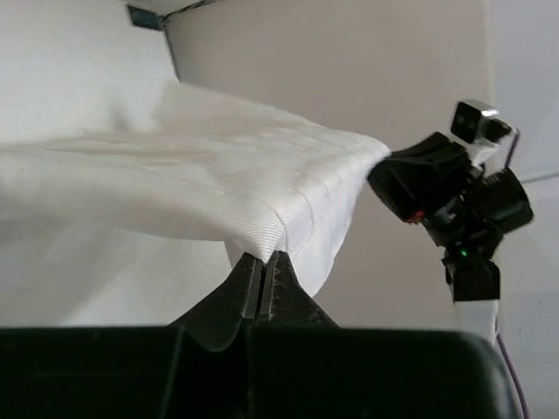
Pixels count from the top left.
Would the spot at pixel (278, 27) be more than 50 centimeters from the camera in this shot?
Yes.

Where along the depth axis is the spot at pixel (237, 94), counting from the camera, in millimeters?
Depth: 843 millimeters.

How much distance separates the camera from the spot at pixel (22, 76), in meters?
0.413 meters, roughly.

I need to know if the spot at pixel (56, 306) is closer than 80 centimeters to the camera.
Yes.

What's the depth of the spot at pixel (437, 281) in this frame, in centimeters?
89.6 centimeters, roughly.

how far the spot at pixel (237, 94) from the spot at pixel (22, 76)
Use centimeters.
That's roughly 47.6 centimeters.

